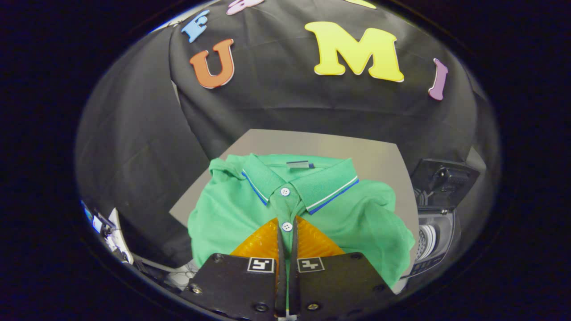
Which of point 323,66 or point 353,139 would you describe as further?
point 323,66

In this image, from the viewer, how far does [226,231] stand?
120mm

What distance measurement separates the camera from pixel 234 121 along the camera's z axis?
0.70 meters

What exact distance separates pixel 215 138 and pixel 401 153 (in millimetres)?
1100

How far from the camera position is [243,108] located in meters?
0.64

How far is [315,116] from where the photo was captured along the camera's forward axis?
0.59 metres

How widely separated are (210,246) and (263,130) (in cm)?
31.4

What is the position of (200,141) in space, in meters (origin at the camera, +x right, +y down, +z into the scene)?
(-0.609, -0.165, 0.837)

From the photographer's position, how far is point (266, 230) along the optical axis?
0.365 ft

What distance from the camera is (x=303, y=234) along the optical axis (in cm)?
10.7

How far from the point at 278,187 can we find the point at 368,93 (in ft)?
1.83

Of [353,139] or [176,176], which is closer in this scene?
[353,139]

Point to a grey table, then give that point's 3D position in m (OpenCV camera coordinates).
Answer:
(312, 145), at (0.045, -0.039, 0.281)

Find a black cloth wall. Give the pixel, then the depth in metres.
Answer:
(285,111), 0.605 metres

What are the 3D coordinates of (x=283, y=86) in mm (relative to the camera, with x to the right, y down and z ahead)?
(-25, -358, 518)

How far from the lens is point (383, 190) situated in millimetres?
150

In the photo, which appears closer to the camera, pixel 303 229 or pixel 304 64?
pixel 303 229

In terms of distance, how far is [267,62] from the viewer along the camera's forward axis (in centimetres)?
44.0

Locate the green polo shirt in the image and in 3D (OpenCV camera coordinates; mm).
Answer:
(357, 214), at (72, 64, 132)

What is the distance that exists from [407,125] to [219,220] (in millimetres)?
782
